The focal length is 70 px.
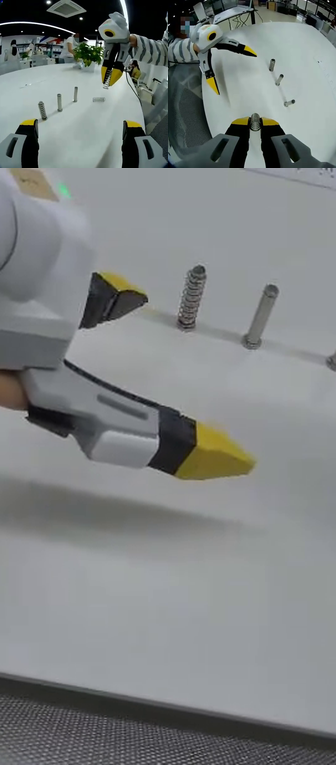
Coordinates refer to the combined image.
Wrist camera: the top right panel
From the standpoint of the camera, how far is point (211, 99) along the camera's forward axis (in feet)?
0.82

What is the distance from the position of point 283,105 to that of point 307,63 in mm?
239

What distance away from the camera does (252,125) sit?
0.318 feet

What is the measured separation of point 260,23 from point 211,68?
558 mm

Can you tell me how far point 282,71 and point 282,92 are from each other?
84 mm

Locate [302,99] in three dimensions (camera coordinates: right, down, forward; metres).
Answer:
(0.177, 0.056, 0.214)

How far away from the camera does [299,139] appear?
161 millimetres

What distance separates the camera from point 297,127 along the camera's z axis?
0.593 ft

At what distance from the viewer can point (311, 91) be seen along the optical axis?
0.719ft

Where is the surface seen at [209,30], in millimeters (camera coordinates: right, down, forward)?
(-100, -124, 115)

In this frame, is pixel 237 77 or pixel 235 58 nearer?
pixel 237 77

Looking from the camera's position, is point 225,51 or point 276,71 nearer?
point 276,71

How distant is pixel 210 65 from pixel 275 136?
20.8 cm

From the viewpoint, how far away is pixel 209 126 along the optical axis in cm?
21.0

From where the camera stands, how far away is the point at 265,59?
29.1 cm

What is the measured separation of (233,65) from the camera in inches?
11.65

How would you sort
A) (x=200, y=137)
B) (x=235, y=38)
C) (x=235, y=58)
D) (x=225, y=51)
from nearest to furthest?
1. (x=200, y=137)
2. (x=235, y=58)
3. (x=225, y=51)
4. (x=235, y=38)
